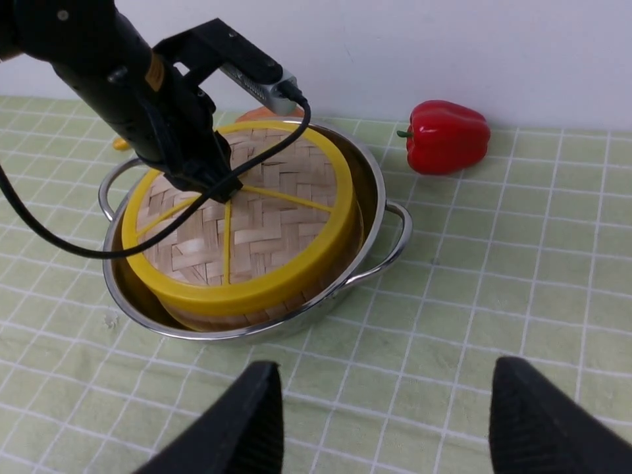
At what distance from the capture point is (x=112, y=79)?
371 millimetres

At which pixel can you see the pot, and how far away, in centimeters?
[384,198], 55.0 centimeters

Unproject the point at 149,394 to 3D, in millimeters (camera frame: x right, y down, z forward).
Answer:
(-154, 146, 569)

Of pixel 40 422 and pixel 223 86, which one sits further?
pixel 223 86

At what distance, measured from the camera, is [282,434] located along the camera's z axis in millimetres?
118

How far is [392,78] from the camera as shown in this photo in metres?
0.68

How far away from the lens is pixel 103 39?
34.9cm

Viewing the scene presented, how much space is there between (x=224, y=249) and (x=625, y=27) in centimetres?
41.9

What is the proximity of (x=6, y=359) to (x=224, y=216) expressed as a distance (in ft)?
0.96

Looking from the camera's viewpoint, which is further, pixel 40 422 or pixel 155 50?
pixel 40 422

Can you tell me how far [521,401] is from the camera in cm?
9.4

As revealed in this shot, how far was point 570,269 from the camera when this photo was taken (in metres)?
0.54

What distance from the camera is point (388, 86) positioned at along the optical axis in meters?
0.70

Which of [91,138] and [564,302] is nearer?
[564,302]

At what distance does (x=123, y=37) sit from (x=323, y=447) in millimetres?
340

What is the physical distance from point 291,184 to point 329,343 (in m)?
0.15

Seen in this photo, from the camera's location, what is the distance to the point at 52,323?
65.6 cm

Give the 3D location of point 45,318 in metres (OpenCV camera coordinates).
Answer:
(-0.286, 0.087, 0.663)
